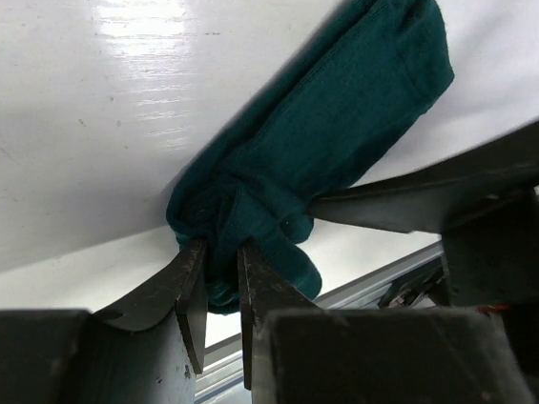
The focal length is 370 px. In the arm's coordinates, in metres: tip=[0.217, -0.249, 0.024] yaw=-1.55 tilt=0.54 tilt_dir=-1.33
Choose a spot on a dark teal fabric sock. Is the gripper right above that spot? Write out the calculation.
Dark teal fabric sock: pixel (374, 69)
Where the gripper would land: (204, 214)
Error right in the image ≈ 0.071 m
Error up in the image ≈ 0.053 m
Image right, in the arm's axes = (cos(yaw), sin(yaw)) = (cos(-1.55), sin(-1.55)) = (0.021, -1.000)
Image up, in the arm's axes = (-sin(yaw), cos(yaw)) = (1.000, 0.021)
Move = error right × image right + error up × image up = 0.071 × (0.021, -1.000) + 0.053 × (1.000, 0.021) = (0.054, -0.070) m
Goal = tip + move = (0.217, -0.249) + (0.054, -0.070) = (0.271, -0.319) m
Distance to move = √(0.054² + (-0.070)²) = 0.088 m
Lined up (within 0.02 m)? 0.088 ≥ 0.02, so no
